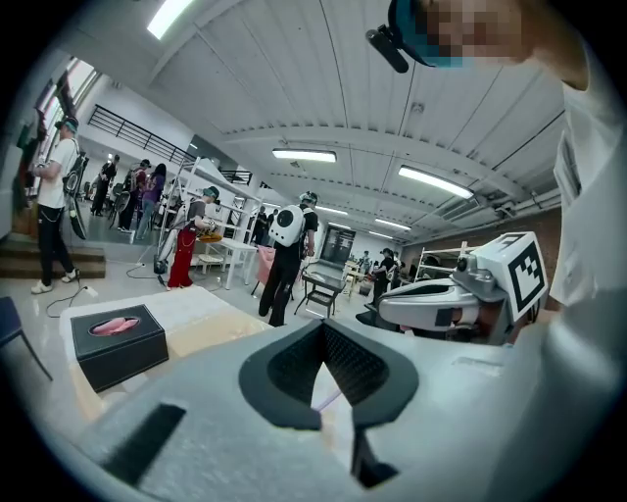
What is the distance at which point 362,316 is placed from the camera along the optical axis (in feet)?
5.55

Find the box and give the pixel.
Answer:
(118,343)

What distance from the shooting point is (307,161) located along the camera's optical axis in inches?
120.26

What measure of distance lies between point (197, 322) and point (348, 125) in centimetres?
256.2

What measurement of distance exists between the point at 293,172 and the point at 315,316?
3.59m

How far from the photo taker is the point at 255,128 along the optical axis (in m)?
2.21

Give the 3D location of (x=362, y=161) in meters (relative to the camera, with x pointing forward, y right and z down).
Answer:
(2.533, 0.856, -1.670)

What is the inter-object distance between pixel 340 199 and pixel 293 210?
3.54 m

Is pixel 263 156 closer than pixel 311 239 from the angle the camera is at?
No

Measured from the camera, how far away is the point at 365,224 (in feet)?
15.72

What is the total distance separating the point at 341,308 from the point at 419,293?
3.14 meters

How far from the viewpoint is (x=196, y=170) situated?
197.8 centimetres

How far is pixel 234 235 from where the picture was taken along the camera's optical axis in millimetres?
3708

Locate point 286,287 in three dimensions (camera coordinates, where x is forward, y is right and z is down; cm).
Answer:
(160.5, -35.3, 44.1)

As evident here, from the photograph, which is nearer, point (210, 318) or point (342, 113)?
point (210, 318)

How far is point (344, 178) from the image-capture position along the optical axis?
11.326ft

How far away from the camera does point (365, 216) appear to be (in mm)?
4753

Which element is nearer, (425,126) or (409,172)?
(425,126)
